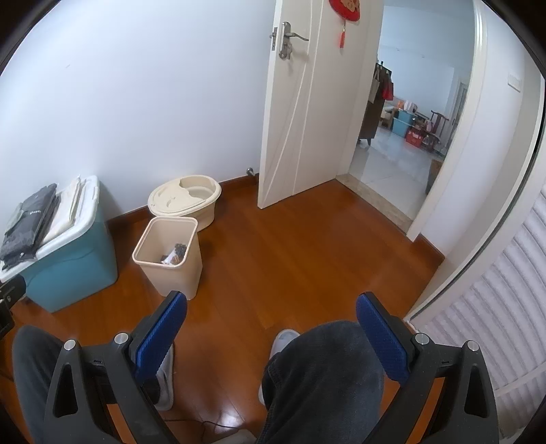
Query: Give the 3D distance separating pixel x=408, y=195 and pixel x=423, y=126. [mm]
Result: 3230 millimeters.
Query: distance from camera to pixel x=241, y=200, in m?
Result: 1.320 meters.
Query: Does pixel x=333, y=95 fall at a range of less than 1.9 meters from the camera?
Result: Yep.
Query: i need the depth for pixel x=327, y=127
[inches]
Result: 46.5 inches.
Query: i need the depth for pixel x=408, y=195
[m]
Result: 1.667 meters.
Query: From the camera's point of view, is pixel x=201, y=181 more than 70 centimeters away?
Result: Yep.
